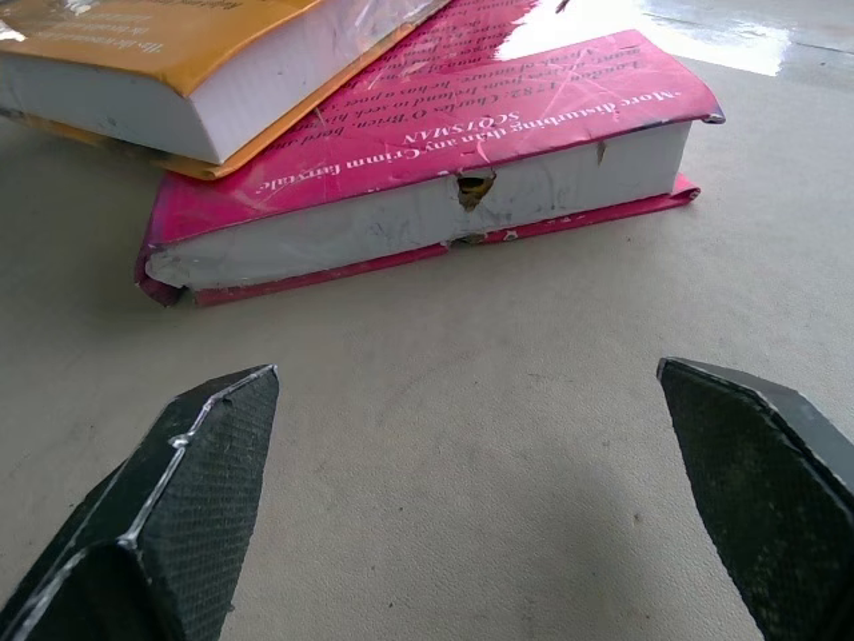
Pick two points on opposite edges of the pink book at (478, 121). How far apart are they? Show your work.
True size ≈ 15.8 cm
Edge pixels: (160, 189), (694, 76)
Apparent size = √((694 − 160)² + (189 − 76)²) = 546 px
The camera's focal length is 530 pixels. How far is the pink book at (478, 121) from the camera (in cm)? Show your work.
Distance from the camera = focal length × true size ÷ apparent size = 530 × 15.8 ÷ 546 = 15.3 cm
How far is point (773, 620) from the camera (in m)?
0.068
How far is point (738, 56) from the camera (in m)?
0.219
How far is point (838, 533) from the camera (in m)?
0.058
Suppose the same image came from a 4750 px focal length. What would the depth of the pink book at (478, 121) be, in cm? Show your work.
Distance from the camera = focal length × true size ÷ apparent size = 4750 × 15.8 ÷ 546 = 137.5 cm
